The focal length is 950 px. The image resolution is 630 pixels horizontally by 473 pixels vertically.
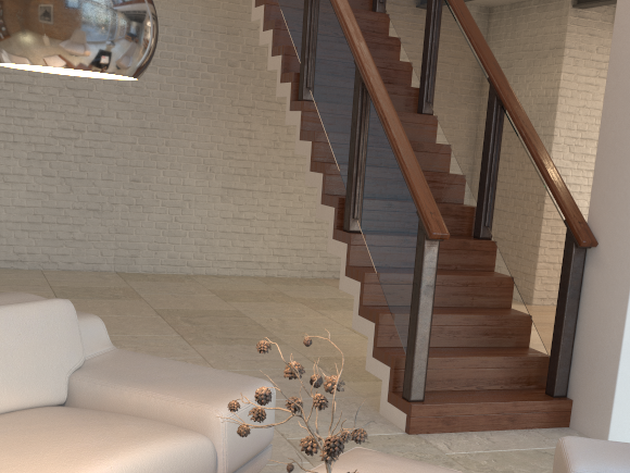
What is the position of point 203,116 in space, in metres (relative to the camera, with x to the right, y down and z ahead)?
(-1.09, -1.16, 9.83)

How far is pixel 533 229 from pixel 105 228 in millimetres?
5301

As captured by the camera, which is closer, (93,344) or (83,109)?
(93,344)

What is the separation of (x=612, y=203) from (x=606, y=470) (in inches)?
87.9

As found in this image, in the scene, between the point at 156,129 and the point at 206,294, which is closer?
the point at 206,294

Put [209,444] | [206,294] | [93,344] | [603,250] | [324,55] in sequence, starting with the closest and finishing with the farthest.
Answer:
[209,444]
[93,344]
[603,250]
[324,55]
[206,294]

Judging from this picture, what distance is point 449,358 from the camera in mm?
5083

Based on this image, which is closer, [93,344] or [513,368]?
[93,344]

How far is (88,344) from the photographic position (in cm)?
385

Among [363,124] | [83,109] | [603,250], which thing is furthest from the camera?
[83,109]

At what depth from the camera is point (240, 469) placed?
3.45 meters

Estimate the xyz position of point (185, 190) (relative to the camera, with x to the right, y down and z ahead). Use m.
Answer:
(-1.29, -0.44, 9.84)

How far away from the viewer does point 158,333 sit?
6.87 m

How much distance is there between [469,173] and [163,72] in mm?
4357

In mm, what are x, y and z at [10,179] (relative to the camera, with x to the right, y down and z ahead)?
(-2820, -493, 9288)

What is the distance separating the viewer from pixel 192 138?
9.81 metres

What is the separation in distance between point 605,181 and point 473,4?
20.1ft

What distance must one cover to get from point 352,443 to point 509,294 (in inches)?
66.4

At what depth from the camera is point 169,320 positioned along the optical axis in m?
7.40

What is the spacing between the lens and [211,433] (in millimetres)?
3300

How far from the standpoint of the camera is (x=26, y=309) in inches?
139

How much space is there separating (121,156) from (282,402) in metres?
4.97

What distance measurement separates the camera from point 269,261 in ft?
33.5
